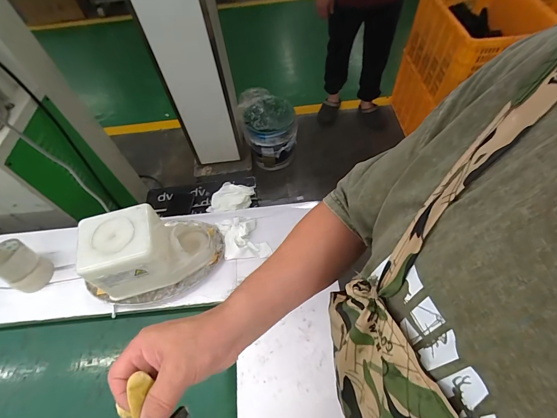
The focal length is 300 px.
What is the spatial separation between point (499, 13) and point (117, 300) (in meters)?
2.165

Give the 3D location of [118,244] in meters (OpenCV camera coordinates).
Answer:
(-0.319, 0.071, 0.598)

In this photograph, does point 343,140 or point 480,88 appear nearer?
point 480,88

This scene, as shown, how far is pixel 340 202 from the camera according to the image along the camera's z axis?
1.311ft

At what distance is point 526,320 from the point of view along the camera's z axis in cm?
16.3

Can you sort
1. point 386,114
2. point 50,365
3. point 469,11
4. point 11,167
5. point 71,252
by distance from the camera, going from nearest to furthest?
1. point 50,365
2. point 71,252
3. point 11,167
4. point 469,11
5. point 386,114

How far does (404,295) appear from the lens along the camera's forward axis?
9.92 inches

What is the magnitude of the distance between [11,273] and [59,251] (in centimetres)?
12.4

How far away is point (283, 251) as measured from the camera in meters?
0.370

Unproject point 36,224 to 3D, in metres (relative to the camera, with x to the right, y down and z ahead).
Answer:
(-0.930, 0.061, 1.154)

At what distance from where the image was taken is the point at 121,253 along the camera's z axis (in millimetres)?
589

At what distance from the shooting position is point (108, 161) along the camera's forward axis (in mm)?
1706

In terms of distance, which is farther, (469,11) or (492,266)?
(469,11)

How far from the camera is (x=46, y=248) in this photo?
2.615ft

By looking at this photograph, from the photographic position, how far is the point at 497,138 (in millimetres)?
212

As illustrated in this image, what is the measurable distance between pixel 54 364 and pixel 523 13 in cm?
246.7

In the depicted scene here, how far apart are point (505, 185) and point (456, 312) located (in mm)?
89

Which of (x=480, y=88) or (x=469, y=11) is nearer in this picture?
(x=480, y=88)

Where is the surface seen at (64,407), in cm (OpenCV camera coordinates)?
(-47.7, 44.1, 66.8)

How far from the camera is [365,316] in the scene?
0.959 feet

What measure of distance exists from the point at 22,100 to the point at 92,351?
0.884 meters

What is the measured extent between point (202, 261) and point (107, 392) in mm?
365

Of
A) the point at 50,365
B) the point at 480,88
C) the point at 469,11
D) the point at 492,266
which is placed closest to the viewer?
the point at 492,266
